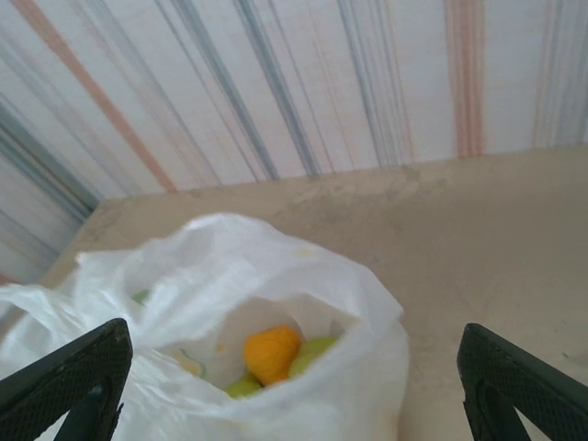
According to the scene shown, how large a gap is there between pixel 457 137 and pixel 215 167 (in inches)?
17.74

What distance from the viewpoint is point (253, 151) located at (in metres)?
0.679

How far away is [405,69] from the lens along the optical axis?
0.495 m

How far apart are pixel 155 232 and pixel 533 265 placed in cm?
65.4

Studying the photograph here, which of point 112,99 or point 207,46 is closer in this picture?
point 207,46

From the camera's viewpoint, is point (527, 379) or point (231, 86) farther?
point (231, 86)

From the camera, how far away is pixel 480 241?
1.532 ft

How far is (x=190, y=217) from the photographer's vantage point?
2.420 feet

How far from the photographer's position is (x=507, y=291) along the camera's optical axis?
41.1 cm

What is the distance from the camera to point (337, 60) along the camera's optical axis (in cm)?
50.9

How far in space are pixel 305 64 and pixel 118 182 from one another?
0.566 meters

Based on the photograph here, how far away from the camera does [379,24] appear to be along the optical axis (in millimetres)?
460

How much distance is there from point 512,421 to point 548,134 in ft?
1.840

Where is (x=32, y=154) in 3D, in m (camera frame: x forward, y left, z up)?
(0.833, 0.602, 0.147)

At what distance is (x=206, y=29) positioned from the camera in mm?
523

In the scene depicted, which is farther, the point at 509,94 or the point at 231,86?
the point at 231,86

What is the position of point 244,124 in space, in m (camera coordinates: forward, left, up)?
(0.637, 0.083, 0.165)
